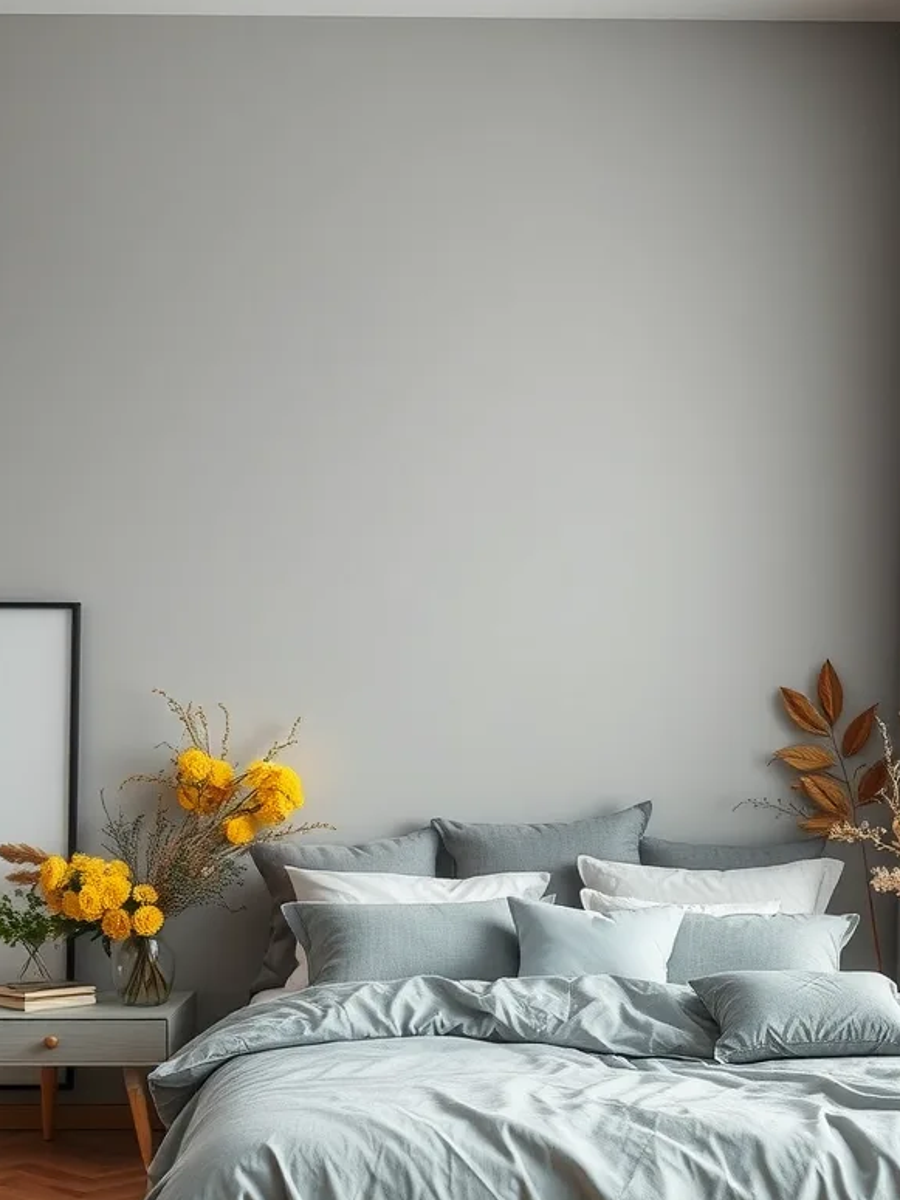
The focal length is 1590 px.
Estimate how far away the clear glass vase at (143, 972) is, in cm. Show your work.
Edges: (142, 938), (142, 1006)
Real span ~ 20.2 cm
Apparent span = 1006 - 938 = 68 px
Depth = focal length * real span / apparent span = 1590 * 20.2 / 68 = 472.3 cm
